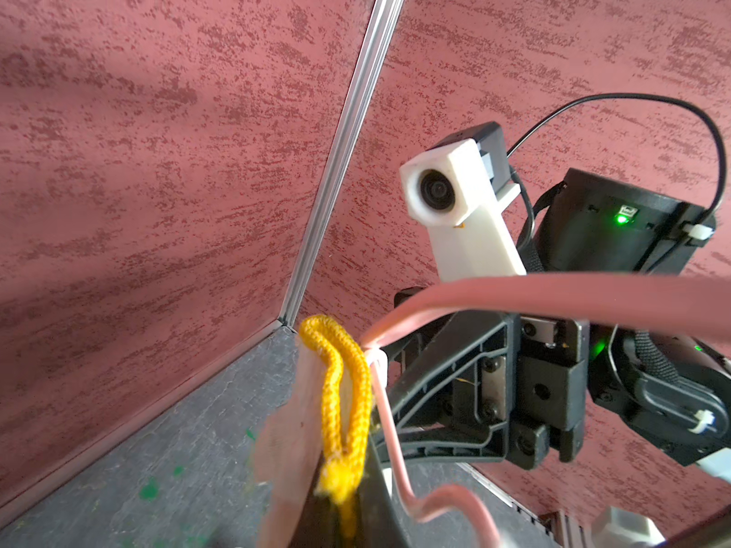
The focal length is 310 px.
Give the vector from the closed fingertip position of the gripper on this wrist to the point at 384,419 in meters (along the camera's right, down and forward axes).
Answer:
(0.012, -0.003, 0.011)

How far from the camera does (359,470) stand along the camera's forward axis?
0.072 metres

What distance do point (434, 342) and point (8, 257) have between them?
0.336 metres

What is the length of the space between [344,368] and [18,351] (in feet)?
1.225

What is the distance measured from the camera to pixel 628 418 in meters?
0.194

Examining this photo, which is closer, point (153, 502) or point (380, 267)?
point (153, 502)

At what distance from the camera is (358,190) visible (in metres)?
0.651

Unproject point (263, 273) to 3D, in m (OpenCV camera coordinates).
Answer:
(-0.211, -0.001, 0.623)

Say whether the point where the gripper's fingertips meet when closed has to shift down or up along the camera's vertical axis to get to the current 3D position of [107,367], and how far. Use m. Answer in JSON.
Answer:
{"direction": "down", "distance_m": 0.064}

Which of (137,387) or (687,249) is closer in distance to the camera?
(687,249)

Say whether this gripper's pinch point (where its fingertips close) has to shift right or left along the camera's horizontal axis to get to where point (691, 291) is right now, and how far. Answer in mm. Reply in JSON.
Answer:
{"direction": "right", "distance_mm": 67}

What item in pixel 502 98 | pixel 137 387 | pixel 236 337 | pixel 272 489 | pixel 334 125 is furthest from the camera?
pixel 236 337

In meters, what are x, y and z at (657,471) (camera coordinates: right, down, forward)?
(0.512, 0.325, 0.578)

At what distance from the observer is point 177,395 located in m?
0.524

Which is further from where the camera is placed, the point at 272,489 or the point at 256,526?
the point at 256,526

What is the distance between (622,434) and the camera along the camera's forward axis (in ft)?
1.915

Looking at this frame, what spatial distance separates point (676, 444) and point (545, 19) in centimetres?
52.1

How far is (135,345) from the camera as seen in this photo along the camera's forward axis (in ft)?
1.321

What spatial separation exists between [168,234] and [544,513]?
2.910ft

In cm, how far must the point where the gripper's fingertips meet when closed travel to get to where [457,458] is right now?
6.3

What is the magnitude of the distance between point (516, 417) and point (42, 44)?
355 mm

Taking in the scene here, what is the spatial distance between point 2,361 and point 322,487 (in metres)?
0.384

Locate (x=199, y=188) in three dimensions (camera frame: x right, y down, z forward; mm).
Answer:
(-206, -99, 369)

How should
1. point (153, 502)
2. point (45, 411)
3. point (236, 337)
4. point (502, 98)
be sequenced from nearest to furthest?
point (45, 411) < point (153, 502) < point (502, 98) < point (236, 337)

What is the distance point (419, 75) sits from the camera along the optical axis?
546mm

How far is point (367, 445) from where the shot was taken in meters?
0.082

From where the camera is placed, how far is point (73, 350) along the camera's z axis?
1.064 feet
